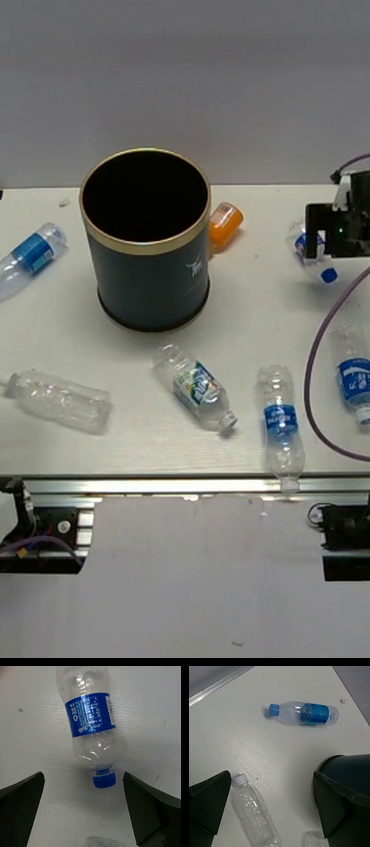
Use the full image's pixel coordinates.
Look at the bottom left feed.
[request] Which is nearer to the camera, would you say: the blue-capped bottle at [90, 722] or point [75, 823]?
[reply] The blue-capped bottle at [90, 722].
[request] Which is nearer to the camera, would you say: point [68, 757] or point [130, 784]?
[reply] Point [130, 784].
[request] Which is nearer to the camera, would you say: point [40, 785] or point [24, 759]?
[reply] Point [40, 785].
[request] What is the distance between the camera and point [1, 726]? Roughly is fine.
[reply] It's 24 centimeters away.
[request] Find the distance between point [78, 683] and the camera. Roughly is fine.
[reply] Roughly 21 centimeters from the viewpoint.
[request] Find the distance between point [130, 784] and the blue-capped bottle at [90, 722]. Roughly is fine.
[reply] Close to 8 centimeters.
